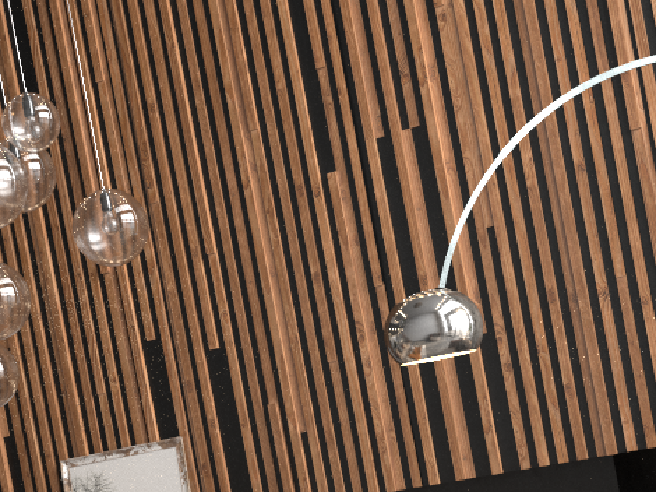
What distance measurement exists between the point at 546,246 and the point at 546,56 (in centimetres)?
81

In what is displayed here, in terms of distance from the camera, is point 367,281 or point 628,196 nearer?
point 628,196

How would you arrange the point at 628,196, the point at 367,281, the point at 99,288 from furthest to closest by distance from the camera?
1. the point at 99,288
2. the point at 367,281
3. the point at 628,196

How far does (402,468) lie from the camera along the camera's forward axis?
5.65 metres

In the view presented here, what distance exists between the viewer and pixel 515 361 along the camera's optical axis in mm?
5518

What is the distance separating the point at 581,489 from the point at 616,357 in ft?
2.65

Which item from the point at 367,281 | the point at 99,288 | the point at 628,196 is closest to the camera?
the point at 628,196

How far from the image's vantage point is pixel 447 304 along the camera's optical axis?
3890 millimetres

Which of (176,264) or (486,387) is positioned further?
(176,264)

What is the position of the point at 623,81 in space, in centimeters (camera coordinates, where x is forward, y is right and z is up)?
(543, 123, 66)

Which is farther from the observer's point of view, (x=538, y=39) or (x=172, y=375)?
(x=172, y=375)

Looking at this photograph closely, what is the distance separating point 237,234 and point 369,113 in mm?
840

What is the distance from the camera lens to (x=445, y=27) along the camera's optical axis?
18.9 ft

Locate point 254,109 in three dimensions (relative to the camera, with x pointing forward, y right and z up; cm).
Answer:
(603, -35, 63)

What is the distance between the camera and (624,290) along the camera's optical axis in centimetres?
538

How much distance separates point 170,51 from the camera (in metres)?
6.19

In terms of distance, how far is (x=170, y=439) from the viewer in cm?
602

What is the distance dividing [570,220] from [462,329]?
175 cm

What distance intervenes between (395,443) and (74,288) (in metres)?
1.89

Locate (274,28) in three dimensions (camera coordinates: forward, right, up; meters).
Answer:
(6.03, -0.26, 1.00)

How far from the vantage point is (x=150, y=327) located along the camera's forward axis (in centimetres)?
614

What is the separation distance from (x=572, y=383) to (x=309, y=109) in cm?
178

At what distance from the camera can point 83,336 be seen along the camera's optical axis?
629 centimetres
